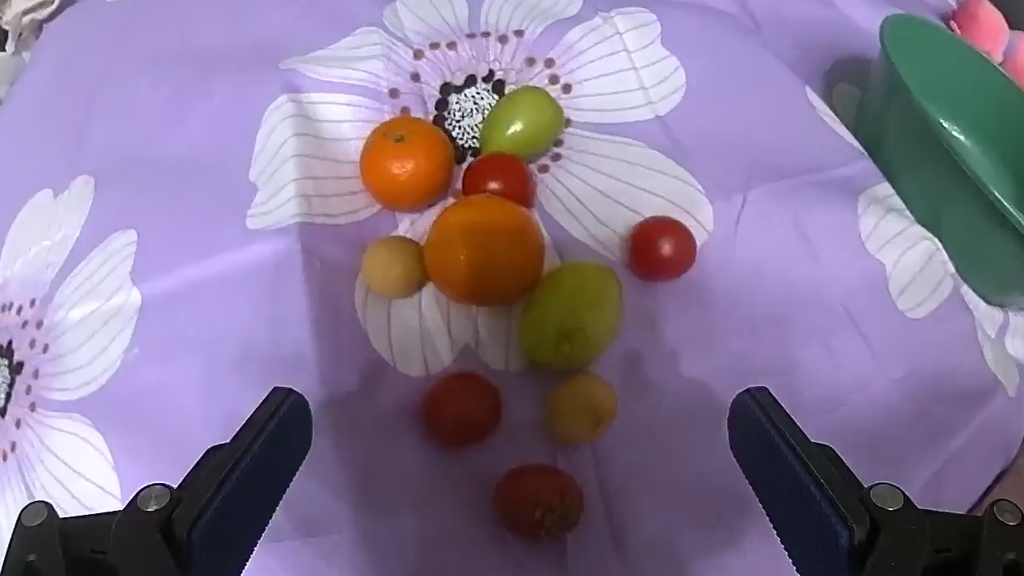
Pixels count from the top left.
The span of the red tomato at x=659, y=250 from edge to edge is 3.0 centimeters.
Seen from the camera, of the yellow-green fruit at x=583, y=405 and the purple flowered cloth at x=170, y=217 the further one is the purple flowered cloth.
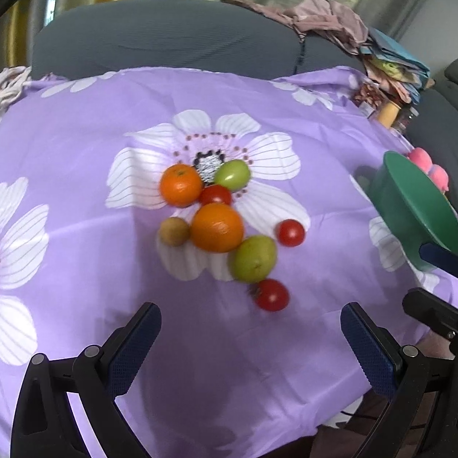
Seen from the camera, of the yellow-green fruit at x=252, y=262 and the red tomato at x=291, y=234 the further one is the red tomato.
